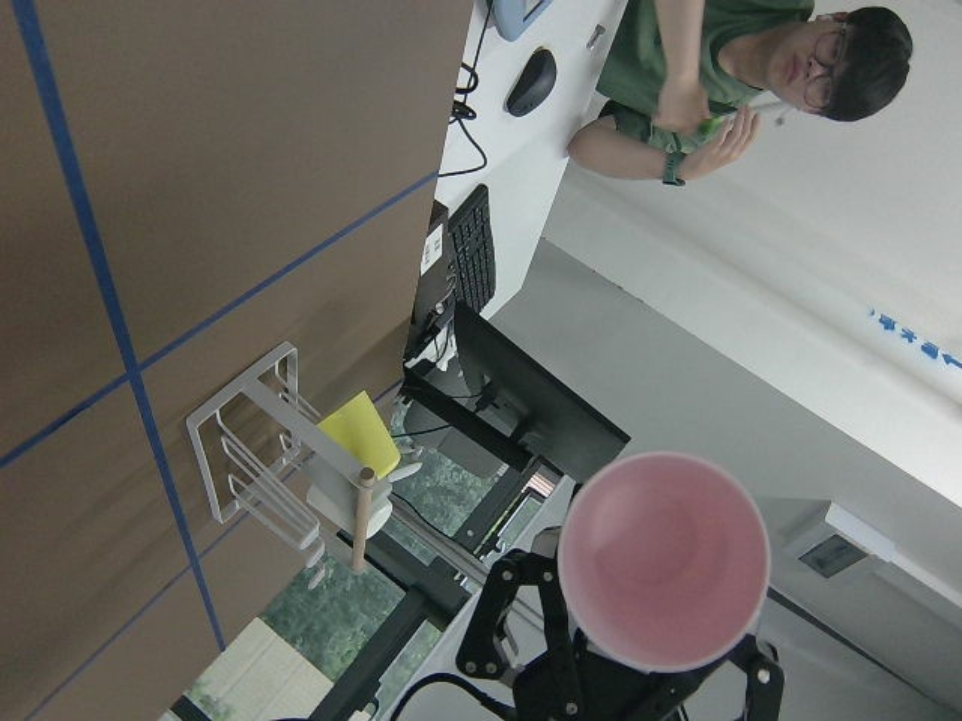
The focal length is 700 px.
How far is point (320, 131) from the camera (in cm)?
57.0
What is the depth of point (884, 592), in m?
2.519
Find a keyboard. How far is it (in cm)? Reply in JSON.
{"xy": [469, 226], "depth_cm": 120.4}
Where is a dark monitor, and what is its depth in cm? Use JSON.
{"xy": [546, 416], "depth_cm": 111.2}
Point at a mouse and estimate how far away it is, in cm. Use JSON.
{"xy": [535, 81], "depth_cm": 106.2}
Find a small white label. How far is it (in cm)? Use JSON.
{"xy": [436, 254], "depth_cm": 102.8}
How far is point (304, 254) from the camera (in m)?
0.662
